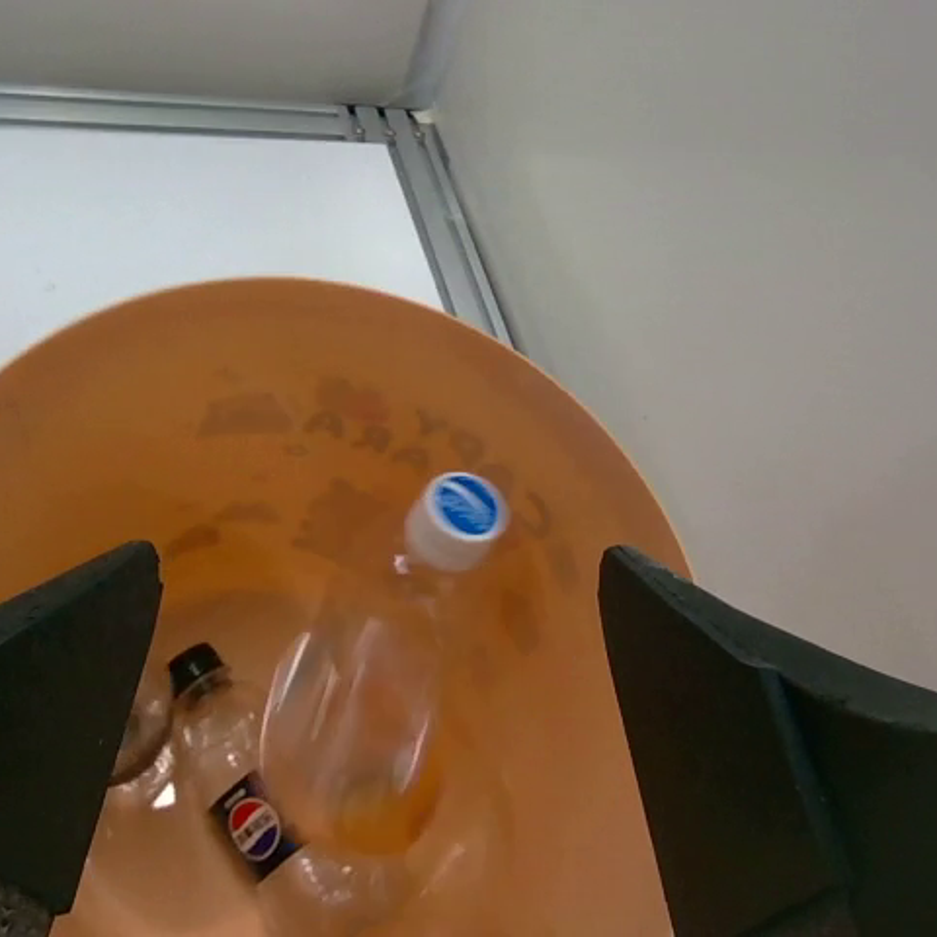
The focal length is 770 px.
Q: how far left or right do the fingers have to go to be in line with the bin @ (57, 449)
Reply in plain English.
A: Around 10.8 centimetres to the left.
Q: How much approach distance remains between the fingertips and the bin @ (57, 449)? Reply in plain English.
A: About 8.1 centimetres.
